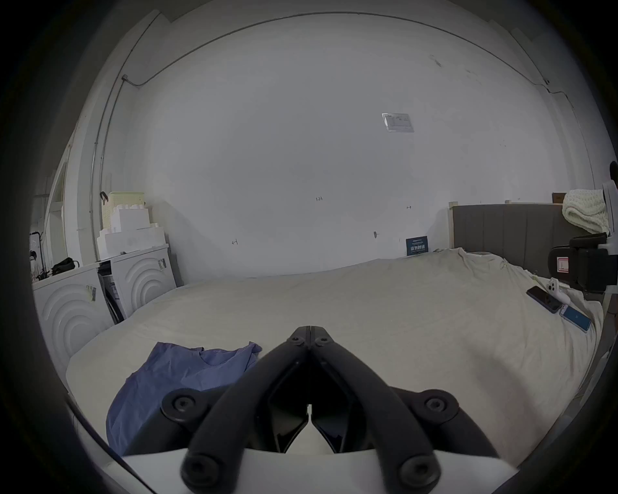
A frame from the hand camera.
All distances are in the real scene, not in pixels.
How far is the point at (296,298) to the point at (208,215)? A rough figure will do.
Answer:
975 mm.
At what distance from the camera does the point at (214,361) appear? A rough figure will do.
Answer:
379 mm.
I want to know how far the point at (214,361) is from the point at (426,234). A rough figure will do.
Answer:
1379 mm.
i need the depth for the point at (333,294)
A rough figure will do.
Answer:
752 mm.
